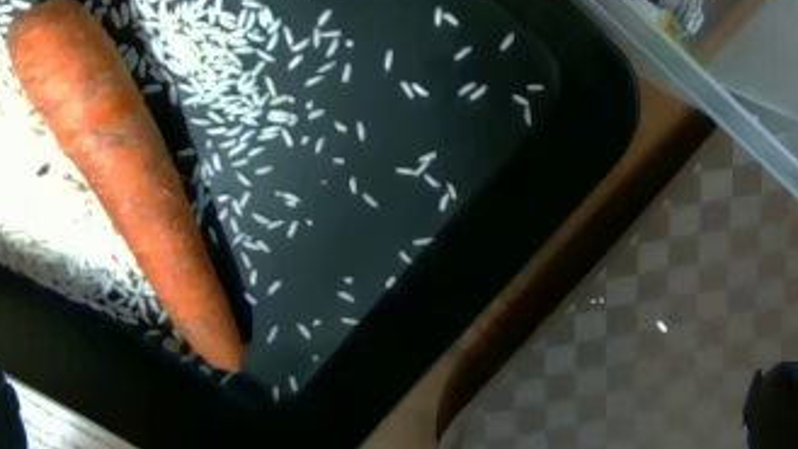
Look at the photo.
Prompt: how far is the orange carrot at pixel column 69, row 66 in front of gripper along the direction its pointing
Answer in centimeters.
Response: Around 13.3 cm to go.

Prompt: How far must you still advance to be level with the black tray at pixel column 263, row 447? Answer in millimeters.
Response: Estimated 133 mm.

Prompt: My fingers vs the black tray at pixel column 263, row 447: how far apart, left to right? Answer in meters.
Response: Should be 0.041 m left.

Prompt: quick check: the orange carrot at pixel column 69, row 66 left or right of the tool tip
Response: left

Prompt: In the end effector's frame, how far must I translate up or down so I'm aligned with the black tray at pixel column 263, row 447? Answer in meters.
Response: The gripper should go 0.155 m down.

